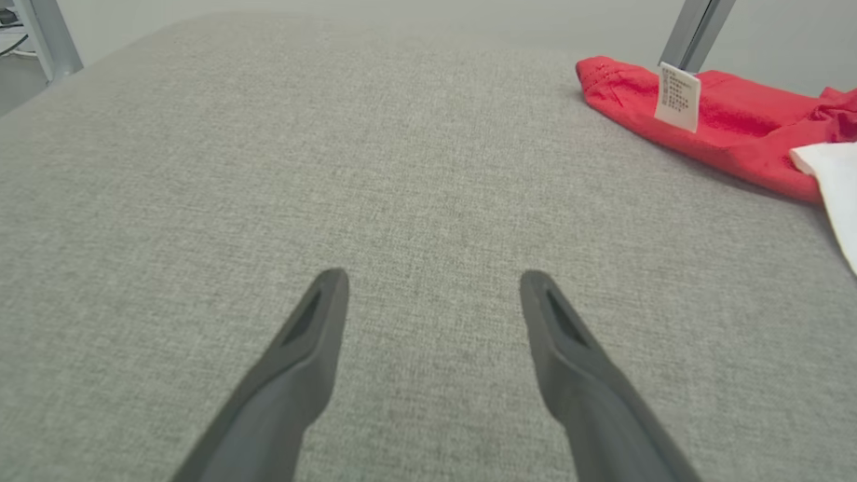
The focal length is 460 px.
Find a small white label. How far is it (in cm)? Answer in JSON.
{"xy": [679, 85], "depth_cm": 22.6}
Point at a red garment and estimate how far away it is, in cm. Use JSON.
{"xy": [758, 119], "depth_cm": 25.7}
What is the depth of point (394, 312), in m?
0.15
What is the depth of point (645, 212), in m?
0.20
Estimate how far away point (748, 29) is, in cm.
60.2
